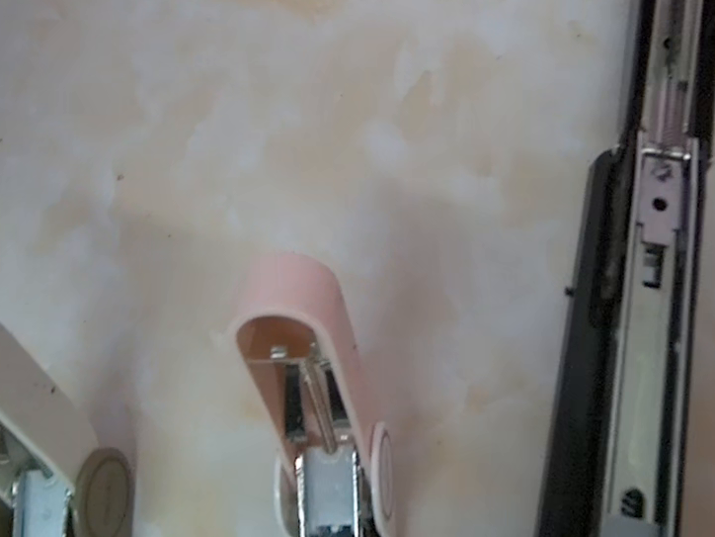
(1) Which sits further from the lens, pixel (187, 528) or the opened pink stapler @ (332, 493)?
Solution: pixel (187, 528)
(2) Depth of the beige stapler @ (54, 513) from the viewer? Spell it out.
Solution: nineteen centimetres
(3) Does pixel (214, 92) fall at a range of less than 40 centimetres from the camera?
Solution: yes
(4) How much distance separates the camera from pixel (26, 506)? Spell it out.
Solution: nineteen centimetres
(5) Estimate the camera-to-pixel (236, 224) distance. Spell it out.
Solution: twenty-two centimetres
